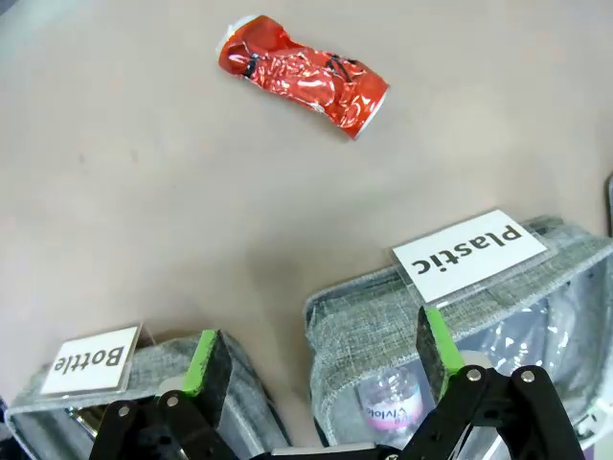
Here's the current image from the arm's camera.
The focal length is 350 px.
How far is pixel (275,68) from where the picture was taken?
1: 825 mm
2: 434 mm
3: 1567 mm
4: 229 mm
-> 4
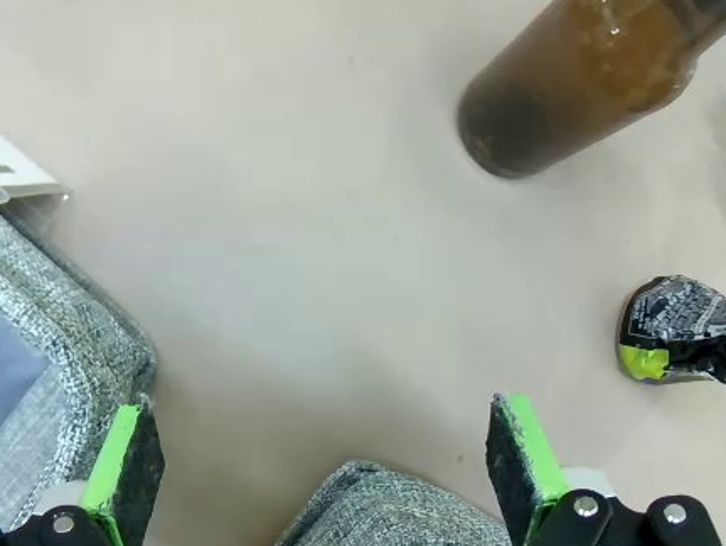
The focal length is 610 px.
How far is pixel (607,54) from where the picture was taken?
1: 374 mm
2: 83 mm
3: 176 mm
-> 3
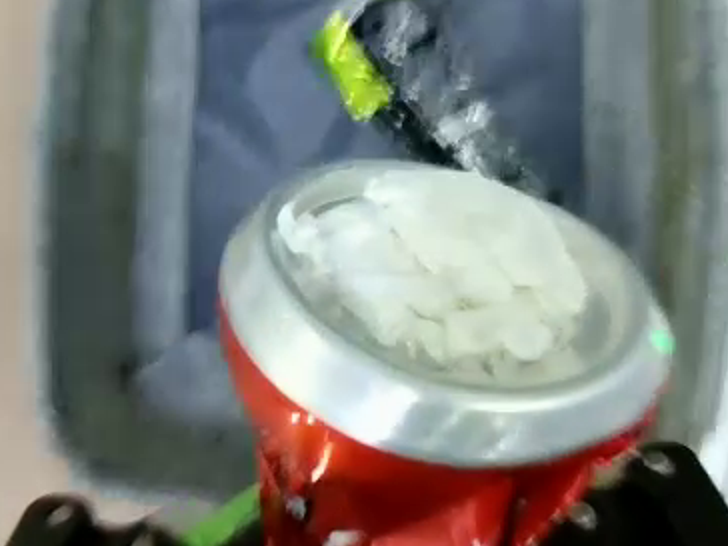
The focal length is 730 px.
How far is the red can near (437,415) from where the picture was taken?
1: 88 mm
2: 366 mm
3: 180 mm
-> 1
